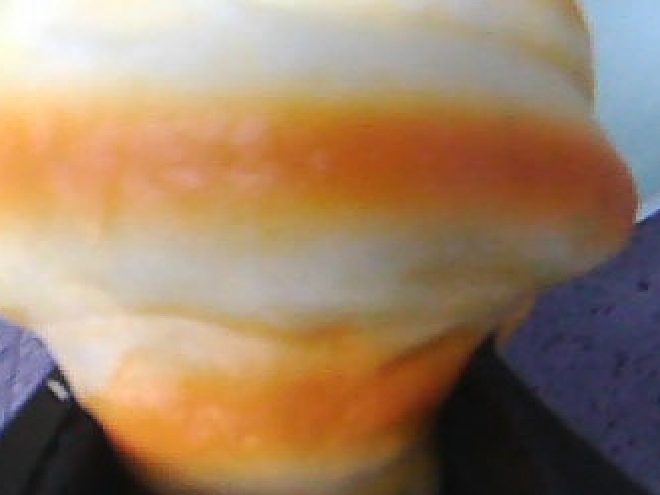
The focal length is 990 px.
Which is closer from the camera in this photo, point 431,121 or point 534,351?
point 431,121

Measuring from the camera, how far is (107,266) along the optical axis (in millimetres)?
78

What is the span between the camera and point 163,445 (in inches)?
3.61

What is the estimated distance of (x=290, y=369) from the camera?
0.083m

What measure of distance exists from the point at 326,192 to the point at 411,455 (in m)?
0.027

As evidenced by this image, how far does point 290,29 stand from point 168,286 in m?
0.023

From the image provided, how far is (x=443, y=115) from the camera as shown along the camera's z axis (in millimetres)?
82

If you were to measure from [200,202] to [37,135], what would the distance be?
0.60 inches

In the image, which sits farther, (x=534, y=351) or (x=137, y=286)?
(x=534, y=351)

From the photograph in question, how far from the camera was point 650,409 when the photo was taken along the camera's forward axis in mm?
253

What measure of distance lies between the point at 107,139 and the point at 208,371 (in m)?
0.021

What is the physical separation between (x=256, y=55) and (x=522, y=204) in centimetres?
2.6

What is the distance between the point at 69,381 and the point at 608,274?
190 mm

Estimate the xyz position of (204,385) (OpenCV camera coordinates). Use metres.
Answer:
(-0.010, 0.011, 0.083)

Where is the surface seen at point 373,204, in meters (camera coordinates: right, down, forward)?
(0.003, -0.003, 0.079)

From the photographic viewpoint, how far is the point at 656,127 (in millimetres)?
249

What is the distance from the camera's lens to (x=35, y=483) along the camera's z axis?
0.270 feet

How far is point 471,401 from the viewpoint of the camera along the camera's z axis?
0.337 feet

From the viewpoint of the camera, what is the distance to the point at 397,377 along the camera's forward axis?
89mm

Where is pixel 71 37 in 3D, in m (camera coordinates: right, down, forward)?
(-0.022, -0.017, 0.080)
